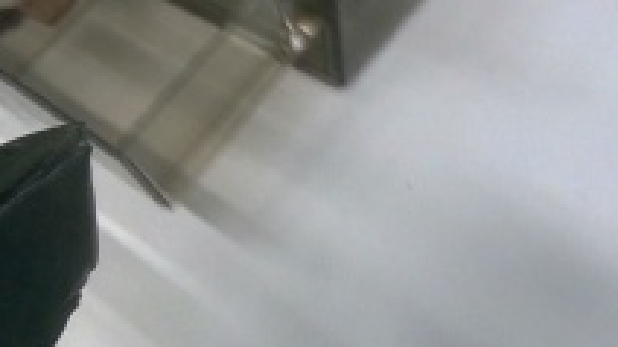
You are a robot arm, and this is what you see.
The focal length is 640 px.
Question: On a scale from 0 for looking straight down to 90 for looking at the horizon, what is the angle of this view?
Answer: 31 degrees

